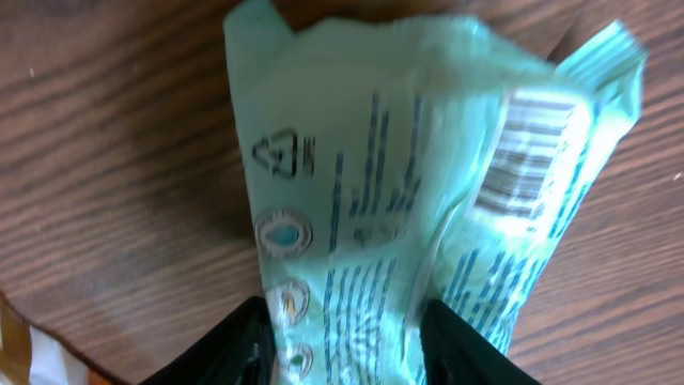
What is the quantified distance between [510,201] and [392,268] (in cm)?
2.9

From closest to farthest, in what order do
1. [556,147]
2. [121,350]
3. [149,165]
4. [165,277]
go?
1. [556,147]
2. [149,165]
3. [165,277]
4. [121,350]

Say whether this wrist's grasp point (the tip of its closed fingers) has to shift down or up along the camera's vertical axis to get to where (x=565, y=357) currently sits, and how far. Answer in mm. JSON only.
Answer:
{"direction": "down", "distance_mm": 36}

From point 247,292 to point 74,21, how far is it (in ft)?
0.29

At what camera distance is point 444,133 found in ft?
0.21

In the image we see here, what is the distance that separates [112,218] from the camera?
0.329 feet

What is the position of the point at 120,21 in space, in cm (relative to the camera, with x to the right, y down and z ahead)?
(-4.7, -3.6, 7.3)

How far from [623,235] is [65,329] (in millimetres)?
196

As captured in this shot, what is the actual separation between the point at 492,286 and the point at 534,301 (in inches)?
2.24

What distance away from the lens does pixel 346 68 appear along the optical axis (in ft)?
0.21

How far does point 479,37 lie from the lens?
0.07 meters

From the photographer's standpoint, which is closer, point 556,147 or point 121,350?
point 556,147

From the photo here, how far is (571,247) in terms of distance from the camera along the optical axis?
112 millimetres

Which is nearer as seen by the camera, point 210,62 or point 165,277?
point 210,62

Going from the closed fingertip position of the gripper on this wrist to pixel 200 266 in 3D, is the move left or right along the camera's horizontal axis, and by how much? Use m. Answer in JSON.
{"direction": "left", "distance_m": 0.045}

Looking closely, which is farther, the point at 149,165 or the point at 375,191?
the point at 149,165

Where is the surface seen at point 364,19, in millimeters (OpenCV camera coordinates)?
(5, -37, 74)

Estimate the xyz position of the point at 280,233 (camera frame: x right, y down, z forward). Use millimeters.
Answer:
(-13, 9, 73)

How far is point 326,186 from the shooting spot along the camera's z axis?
0.07 metres

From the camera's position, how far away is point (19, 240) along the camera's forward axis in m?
0.10

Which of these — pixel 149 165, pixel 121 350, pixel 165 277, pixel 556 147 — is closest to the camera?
pixel 556 147

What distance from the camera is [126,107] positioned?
0.272 feet

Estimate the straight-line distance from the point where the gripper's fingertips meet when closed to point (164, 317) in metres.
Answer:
0.07

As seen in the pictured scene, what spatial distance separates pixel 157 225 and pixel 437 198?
0.08 metres

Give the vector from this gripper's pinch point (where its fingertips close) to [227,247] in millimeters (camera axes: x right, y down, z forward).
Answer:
(-35, -17, 12)

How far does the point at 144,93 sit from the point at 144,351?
105 mm

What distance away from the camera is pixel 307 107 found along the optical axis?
6.4cm
